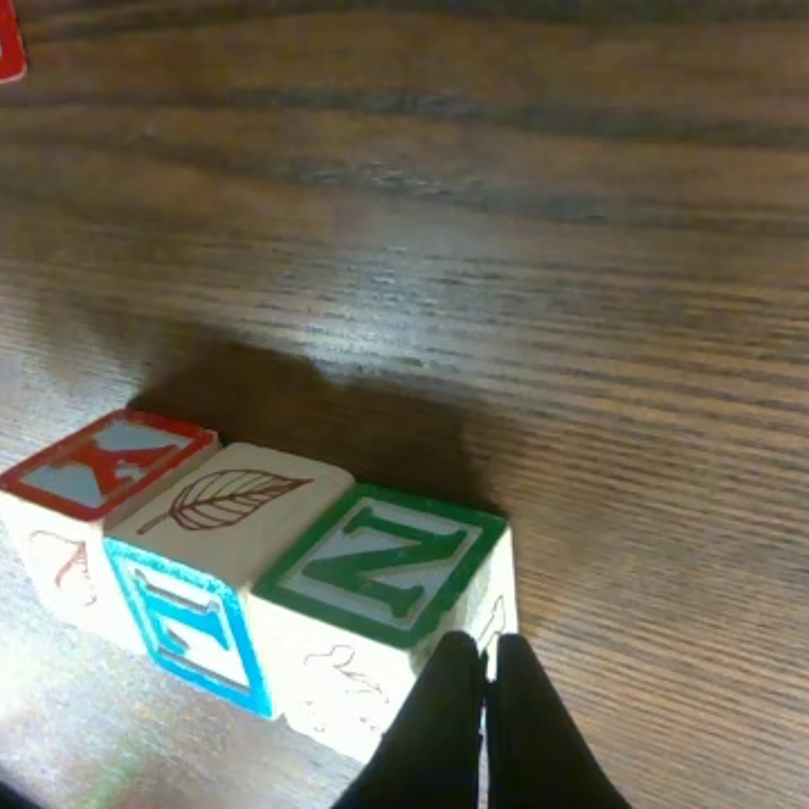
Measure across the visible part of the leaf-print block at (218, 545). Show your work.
True size ~ 4.0 cm
Endpoints: (178, 674), (250, 445)
Size in the image = sqrt((250 - 178)**2 + (674 - 445)**2) = 240 px
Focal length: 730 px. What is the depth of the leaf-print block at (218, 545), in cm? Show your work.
Depth = focal length * true size / size in the image = 730 * 4.0 / 240 = 12.2 cm
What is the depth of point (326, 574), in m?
0.10
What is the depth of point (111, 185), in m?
0.12
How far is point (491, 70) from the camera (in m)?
0.08
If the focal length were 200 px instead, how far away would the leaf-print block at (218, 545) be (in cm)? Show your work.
Depth = focal length * true size / size in the image = 200 * 4.0 / 240 = 3.3 cm
